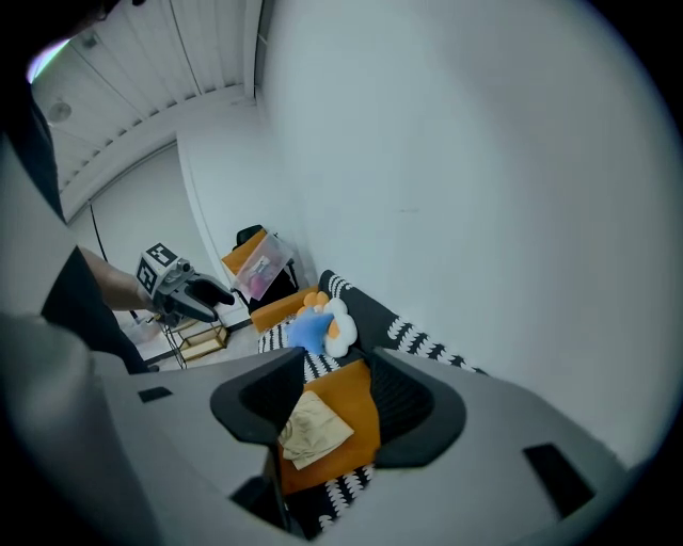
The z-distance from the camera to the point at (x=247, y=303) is 152.5 centimeters.
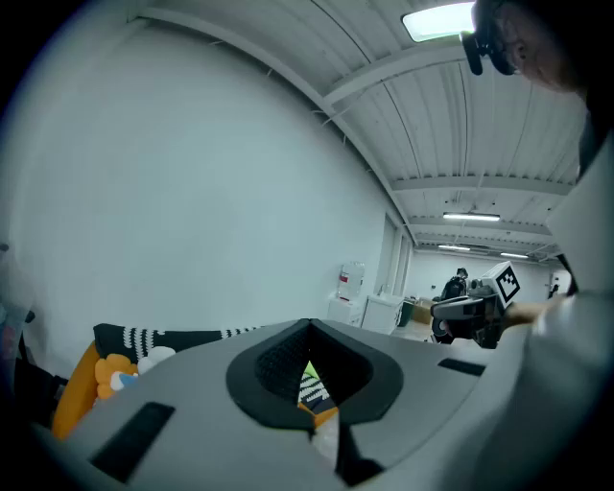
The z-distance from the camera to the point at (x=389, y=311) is 205.3 centimeters.
